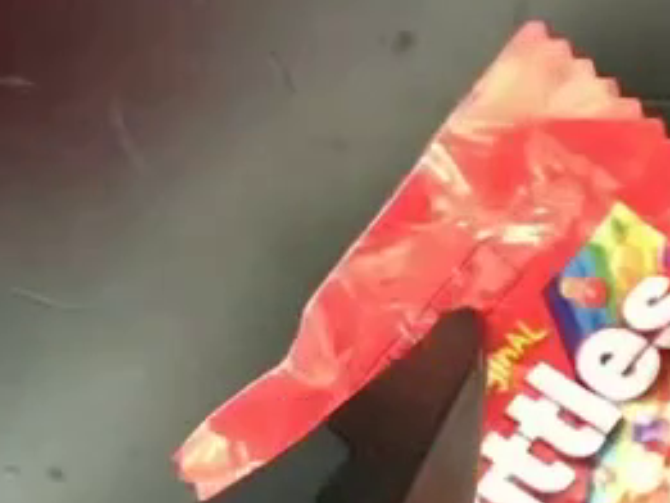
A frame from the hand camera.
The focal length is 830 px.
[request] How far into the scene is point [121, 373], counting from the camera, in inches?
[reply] 5.4
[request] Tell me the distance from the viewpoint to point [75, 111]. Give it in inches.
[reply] 5.2
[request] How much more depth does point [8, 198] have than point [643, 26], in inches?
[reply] 1.2
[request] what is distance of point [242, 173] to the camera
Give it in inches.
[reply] 5.0
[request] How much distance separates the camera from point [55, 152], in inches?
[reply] 5.3
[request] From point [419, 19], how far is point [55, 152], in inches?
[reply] 2.3
